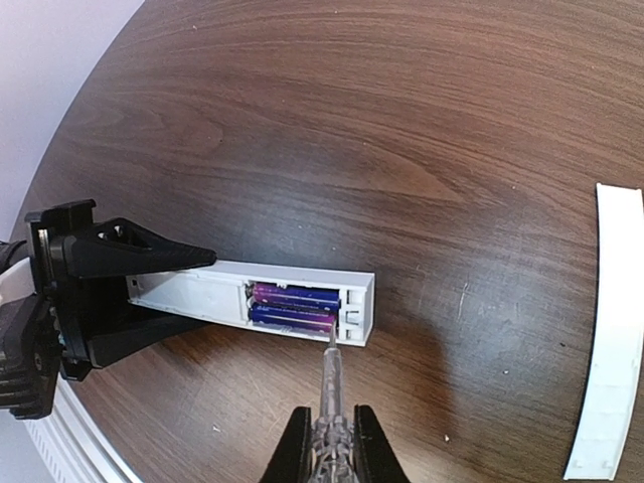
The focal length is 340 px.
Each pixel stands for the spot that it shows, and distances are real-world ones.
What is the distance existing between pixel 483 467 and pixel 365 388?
0.240 feet

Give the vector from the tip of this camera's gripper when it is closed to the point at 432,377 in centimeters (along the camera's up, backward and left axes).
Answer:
(-1.2, -5.8, -4.9)

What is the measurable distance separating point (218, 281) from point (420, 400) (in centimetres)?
11.4

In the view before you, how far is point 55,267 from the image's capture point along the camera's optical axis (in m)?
0.136

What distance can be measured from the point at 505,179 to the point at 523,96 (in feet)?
0.201

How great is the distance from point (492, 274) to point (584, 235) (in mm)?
55

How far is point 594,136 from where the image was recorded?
14.9cm

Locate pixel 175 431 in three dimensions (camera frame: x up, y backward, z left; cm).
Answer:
(-13.0, -19.1, 10.3)

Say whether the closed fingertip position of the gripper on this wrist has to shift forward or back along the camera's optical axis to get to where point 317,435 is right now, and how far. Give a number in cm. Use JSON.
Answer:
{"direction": "back", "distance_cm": 1.8}

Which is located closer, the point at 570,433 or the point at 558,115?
the point at 570,433

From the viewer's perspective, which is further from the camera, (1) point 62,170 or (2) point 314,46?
(1) point 62,170

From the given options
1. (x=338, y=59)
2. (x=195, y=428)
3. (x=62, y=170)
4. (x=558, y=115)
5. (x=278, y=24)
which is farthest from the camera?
(x=62, y=170)

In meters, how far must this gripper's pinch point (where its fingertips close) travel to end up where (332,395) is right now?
0.008

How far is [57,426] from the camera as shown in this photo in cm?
24.1

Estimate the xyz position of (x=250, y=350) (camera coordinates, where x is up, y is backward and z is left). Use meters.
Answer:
(-0.065, -0.189, 0.045)

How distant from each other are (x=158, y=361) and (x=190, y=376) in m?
0.033

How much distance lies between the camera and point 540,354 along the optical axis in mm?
134

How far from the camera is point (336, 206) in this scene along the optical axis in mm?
195

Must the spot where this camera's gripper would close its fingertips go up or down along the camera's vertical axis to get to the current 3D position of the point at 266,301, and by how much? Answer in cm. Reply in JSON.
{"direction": "up", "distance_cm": 2.5}

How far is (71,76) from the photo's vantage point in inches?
17.09

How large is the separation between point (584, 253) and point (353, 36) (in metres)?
0.219

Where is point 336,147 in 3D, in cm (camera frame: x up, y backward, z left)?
(5.7, -20.7, -0.6)

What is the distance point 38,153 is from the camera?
0.426m

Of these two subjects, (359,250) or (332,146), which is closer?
(359,250)

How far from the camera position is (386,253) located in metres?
0.177

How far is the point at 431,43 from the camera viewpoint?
0.678 feet

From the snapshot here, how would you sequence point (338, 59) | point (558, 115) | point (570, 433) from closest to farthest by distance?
point (570, 433), point (558, 115), point (338, 59)
